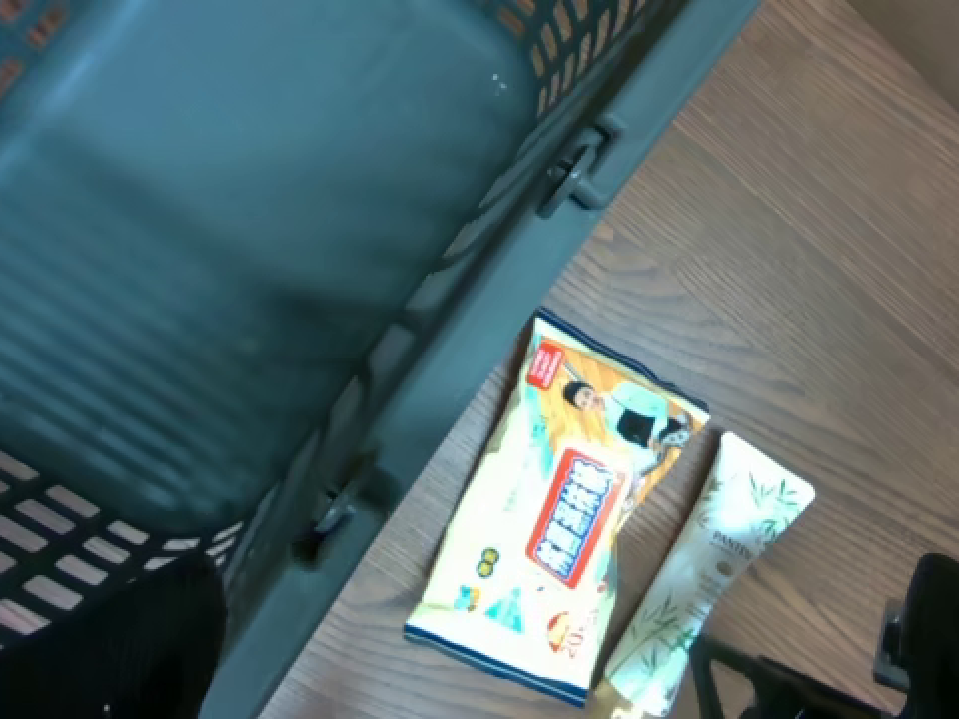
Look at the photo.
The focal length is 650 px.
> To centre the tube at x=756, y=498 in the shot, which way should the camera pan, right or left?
right
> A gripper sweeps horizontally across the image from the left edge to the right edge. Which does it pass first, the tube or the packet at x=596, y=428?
the packet
